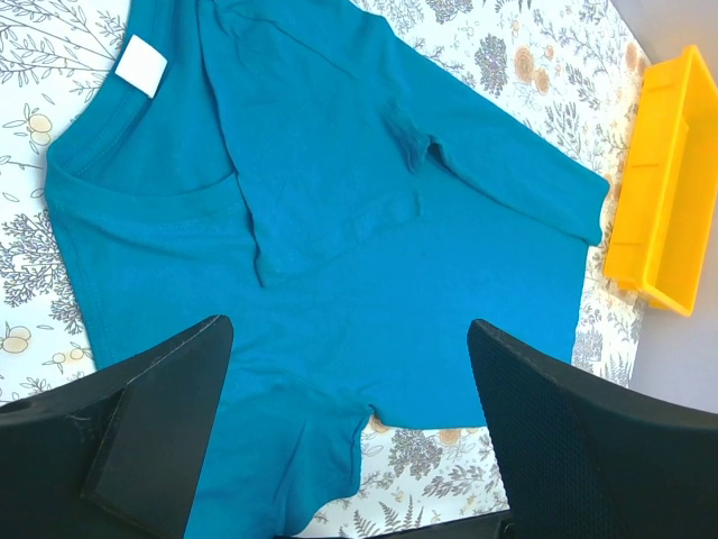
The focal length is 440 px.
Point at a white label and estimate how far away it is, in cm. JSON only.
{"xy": [140, 66], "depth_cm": 25.5}
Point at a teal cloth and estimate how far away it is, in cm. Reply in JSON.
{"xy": [310, 185], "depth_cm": 33.5}
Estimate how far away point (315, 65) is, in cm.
32.6
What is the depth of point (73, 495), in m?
0.068
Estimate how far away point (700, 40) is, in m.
0.663
